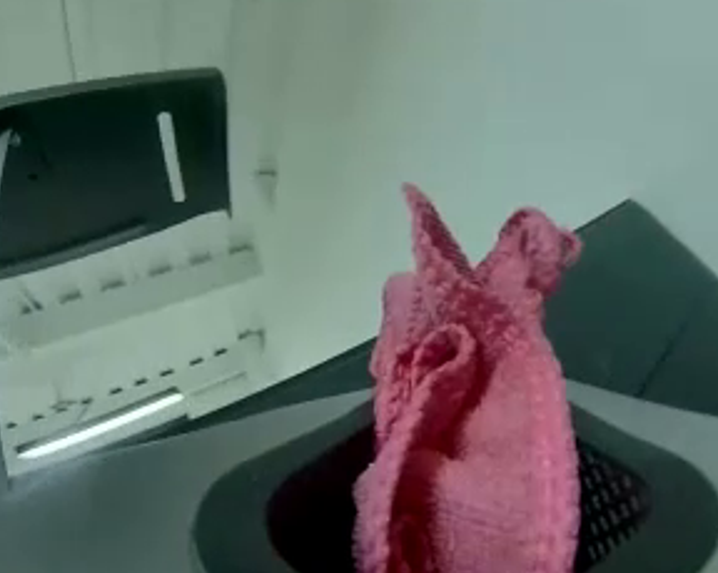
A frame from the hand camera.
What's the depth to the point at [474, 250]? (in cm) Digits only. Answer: 69.1
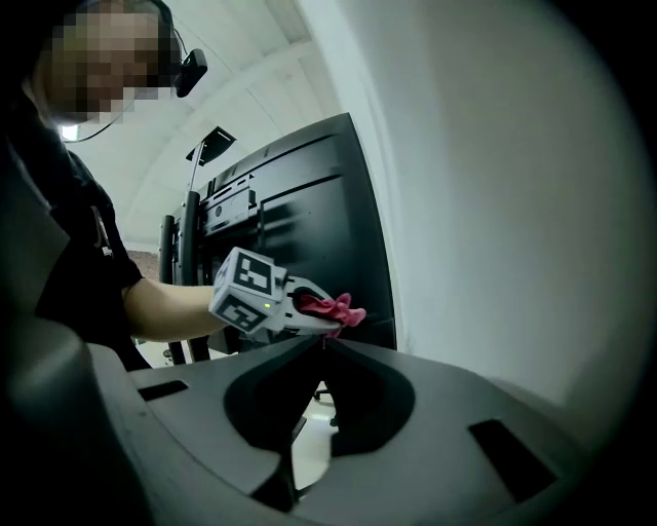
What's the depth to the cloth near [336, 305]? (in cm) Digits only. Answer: 23.1
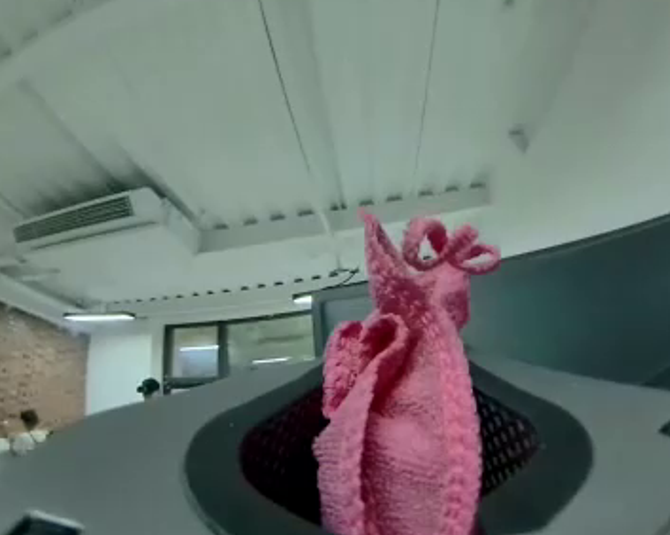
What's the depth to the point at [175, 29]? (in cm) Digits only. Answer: 82.4
